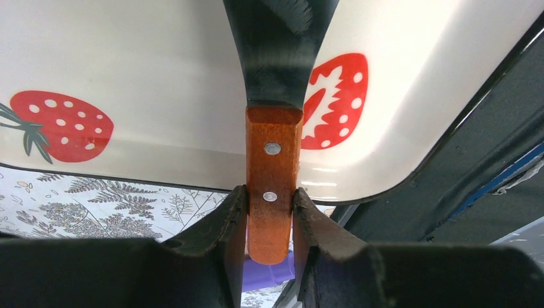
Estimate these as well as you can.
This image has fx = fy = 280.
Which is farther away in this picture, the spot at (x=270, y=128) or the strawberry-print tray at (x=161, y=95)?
strawberry-print tray at (x=161, y=95)
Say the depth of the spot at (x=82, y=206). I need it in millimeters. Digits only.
236
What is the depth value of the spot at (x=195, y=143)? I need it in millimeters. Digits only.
157
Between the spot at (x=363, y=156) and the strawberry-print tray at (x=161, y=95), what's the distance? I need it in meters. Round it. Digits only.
0.11
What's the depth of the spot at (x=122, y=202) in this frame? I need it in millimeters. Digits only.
225
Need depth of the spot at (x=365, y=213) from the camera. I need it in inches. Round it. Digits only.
8
